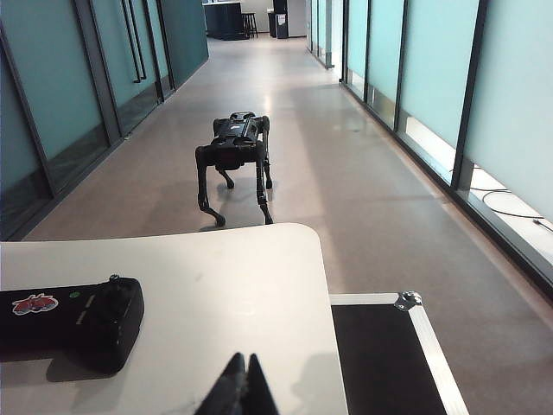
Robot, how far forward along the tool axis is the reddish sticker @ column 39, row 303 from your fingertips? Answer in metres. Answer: 0.240
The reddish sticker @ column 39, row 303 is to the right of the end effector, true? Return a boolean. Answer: False
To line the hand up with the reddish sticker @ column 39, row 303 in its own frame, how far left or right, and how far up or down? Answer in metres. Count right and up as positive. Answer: -0.256, -0.229
